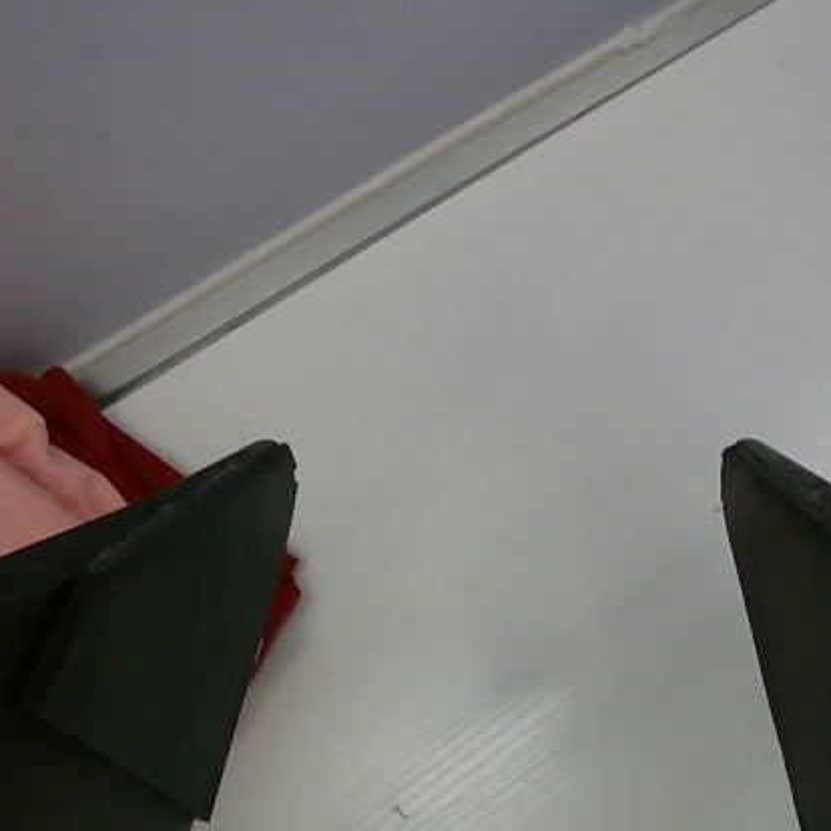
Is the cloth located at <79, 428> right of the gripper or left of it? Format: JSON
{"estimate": "left"}
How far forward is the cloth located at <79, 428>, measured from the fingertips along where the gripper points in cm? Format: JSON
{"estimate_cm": 13.0}
